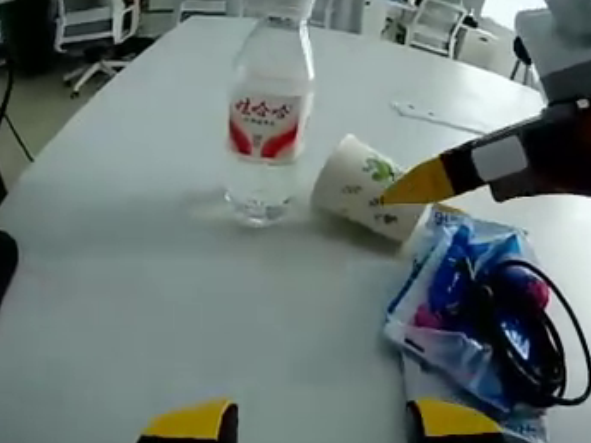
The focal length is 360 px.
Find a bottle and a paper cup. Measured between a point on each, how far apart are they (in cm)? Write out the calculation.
Bottle: at (274, 74), depth ≈ 19.7 cm
Paper cup: at (355, 177), depth ≈ 25.9 cm
Difference across the image ≈ 7.4 cm
Depth difference = 25.9 - 19.7 = 6.2 cm
Straight-line distance = √(difference across the image² + depth difference²) = √(7.4² + 6.2²) = 9.7 cm
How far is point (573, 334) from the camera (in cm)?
26.0
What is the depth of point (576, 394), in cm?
21.5
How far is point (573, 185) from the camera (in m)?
0.17
